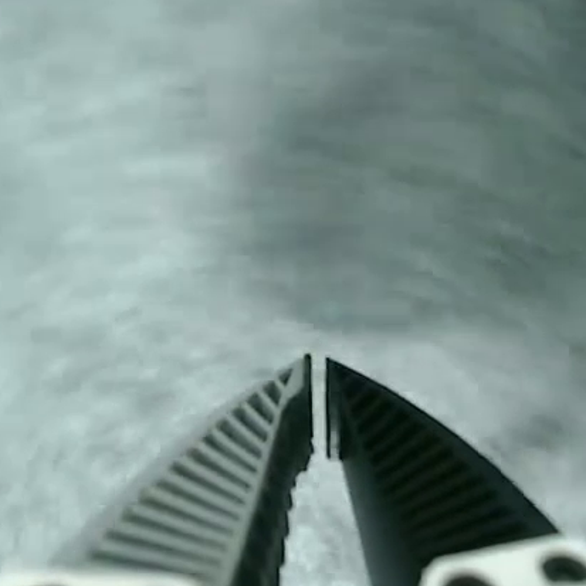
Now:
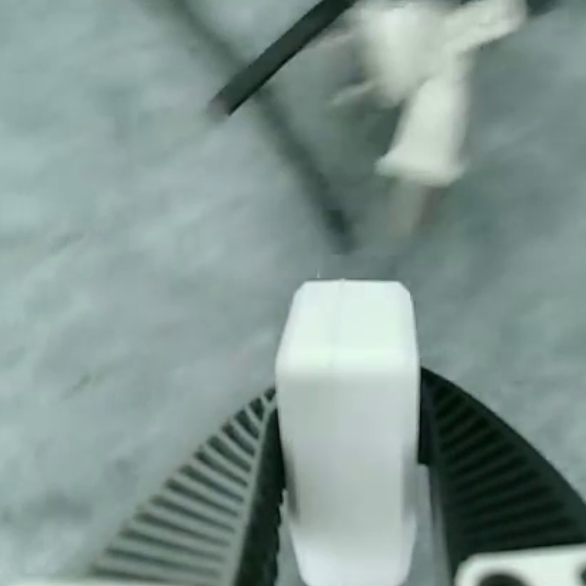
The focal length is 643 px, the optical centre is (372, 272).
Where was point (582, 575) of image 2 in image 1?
on the gripper
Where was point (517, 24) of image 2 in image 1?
out of view
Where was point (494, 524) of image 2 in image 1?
on the gripper
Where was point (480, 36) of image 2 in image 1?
out of view
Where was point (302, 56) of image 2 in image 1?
out of view
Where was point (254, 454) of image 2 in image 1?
on the gripper
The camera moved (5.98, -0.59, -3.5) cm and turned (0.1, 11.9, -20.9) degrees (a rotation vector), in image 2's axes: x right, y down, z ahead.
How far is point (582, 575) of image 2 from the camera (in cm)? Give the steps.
Match in image 1: it moves with the camera, so can't triangulate
Estimated depth ≈ 7.5 cm
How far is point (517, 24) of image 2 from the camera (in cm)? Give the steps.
Match in image 1: out of view, so can't triangulate
Estimated depth ≈ 12.8 cm
